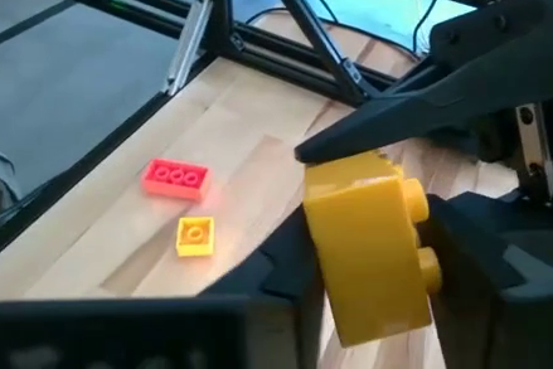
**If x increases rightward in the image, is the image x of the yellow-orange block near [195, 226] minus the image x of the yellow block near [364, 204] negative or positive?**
negative

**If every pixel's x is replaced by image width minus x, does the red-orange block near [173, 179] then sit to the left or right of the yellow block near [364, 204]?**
right

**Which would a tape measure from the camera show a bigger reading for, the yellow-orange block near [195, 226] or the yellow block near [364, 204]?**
the yellow-orange block

